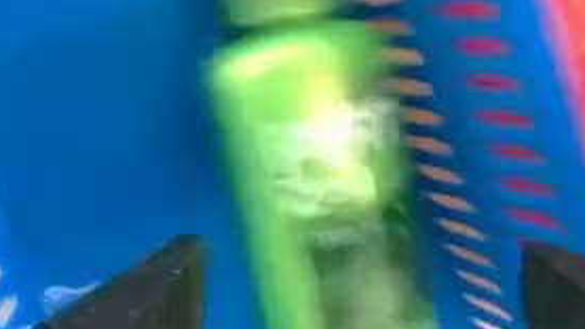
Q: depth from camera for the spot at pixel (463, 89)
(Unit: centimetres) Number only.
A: 13.1
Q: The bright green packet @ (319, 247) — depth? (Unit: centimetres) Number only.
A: 13.0
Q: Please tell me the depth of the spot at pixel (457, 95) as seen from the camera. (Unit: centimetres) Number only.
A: 13.4
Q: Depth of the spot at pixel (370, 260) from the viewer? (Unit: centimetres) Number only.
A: 13.1
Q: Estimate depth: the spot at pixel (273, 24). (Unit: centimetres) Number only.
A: 12.7
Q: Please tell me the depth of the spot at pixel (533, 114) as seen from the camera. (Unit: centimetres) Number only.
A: 11.9
